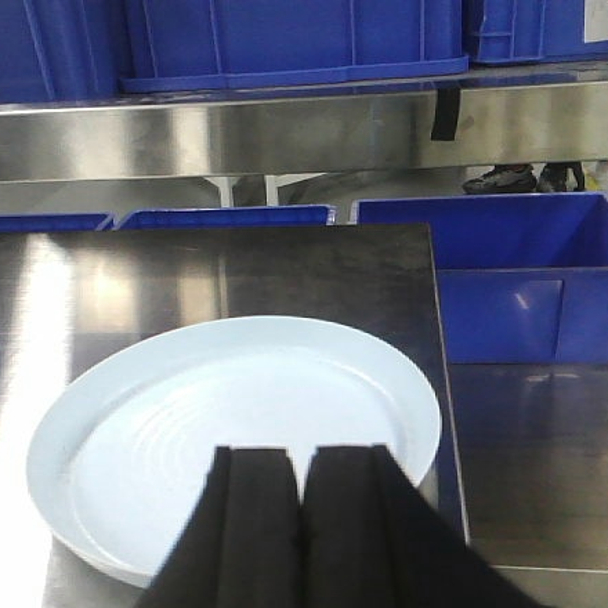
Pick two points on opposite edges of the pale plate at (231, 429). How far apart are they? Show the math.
Real size ≈ 18.0 cm
Endpoints: (37, 503), (410, 362)
Size in pixels = √((410 − 37)² + (503 − 362)²) = 399 px
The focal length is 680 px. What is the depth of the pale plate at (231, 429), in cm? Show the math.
Distance from the camera = focal length × real size / size in pixels = 680 × 18.0 / 399 = 30.7 cm
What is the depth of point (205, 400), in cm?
35.9
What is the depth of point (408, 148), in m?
0.53
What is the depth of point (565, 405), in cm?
97.5
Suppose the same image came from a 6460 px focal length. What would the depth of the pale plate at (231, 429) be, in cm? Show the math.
Distance from the camera = focal length × real size / size in pixels = 6460 × 18.0 / 399 = 291.4 cm
